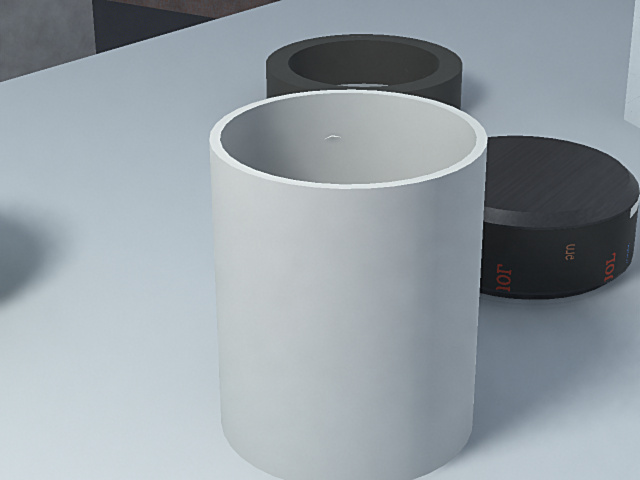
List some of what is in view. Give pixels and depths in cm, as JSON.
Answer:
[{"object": "can", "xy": [554, 218], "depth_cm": 47.9}]

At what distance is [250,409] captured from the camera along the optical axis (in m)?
0.392

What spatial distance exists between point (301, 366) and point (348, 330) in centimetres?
1.8

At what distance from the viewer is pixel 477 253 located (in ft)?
1.263

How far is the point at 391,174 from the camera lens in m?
0.426

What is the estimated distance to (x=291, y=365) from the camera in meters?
0.375

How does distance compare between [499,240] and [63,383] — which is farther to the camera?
[499,240]

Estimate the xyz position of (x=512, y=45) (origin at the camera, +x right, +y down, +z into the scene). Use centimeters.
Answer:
(11.1, -11.2, 78.0)

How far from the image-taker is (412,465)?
0.391 metres

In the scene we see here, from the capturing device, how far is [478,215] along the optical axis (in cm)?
37.9

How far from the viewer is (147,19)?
4.242 metres

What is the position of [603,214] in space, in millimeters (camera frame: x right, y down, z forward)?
(102, -9, 485)

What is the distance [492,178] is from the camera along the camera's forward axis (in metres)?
0.508

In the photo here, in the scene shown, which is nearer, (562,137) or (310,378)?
(310,378)

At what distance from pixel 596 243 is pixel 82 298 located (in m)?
0.189

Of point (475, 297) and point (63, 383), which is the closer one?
point (475, 297)

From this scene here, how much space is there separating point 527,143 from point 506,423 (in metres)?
0.156

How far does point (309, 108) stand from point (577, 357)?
127mm
